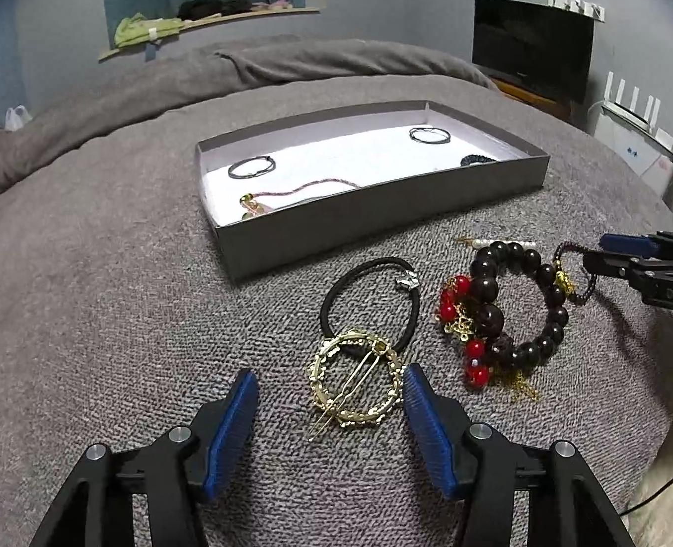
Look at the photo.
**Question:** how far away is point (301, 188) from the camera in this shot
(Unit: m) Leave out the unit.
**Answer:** 0.241

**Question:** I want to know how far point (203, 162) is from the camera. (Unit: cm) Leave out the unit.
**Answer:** 27.7

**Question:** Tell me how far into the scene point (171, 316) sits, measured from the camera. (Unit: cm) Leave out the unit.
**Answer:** 14.9

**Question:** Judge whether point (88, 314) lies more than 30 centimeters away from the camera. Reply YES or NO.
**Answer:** NO

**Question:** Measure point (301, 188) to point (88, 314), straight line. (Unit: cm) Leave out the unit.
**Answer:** 18.9

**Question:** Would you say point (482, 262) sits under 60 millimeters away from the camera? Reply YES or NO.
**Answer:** NO

